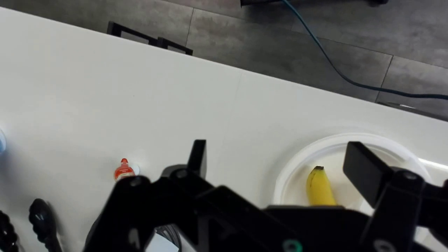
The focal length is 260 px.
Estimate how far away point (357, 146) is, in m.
0.146
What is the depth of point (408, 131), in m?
0.361
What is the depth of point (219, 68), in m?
0.383
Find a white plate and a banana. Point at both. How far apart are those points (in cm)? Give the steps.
White plate: at (324, 153), depth ≈ 37.4 cm
Banana: at (319, 193), depth ≈ 36.7 cm
Gap across the image ≈ 5.7 cm
Depth gap = 37.4 - 36.7 = 0.7 cm
Distance = sqrt(gap across the image^2 + depth gap^2) = sqrt(5.7^2 + 0.7^2) = 5.7 cm
